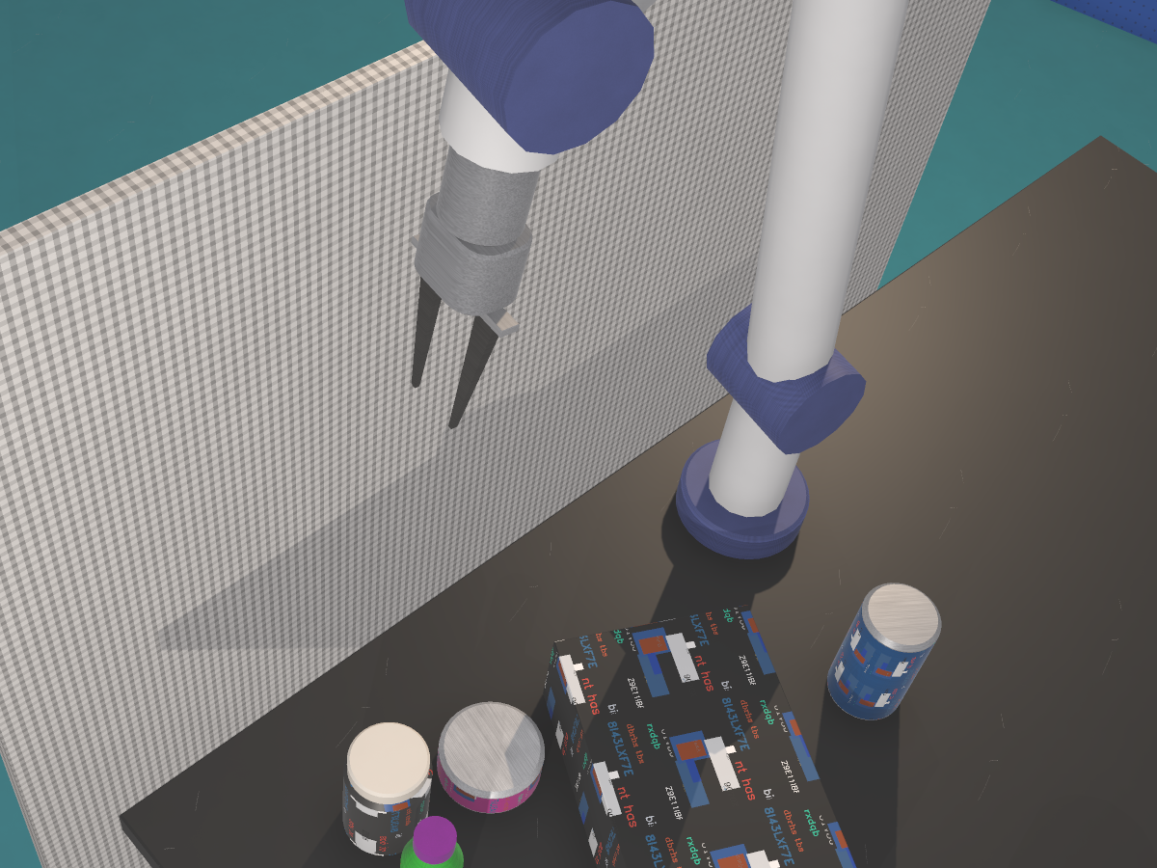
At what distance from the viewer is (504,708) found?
123.7 cm

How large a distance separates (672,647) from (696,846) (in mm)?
169

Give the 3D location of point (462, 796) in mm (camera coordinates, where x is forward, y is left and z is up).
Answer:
(1201, 91, -285)

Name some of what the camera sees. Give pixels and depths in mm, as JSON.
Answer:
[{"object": "can", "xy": [490, 757], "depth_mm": 1208}]

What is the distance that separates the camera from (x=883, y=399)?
154.9 cm

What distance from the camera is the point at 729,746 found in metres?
1.18

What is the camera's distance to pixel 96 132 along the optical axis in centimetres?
256.8

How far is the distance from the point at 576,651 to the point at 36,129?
1.75 metres

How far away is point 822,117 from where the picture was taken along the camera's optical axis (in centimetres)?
99.6

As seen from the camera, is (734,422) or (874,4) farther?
(734,422)

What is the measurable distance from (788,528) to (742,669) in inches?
7.82

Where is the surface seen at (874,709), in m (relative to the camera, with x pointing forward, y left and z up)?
(1.293, -0.251, -0.233)

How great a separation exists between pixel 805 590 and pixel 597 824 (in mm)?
328

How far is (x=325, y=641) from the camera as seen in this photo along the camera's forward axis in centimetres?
173.3

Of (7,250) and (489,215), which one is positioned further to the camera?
(7,250)

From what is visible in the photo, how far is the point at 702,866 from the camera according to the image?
1120 millimetres

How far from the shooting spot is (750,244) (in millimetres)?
1863

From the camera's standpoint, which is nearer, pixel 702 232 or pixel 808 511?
pixel 808 511
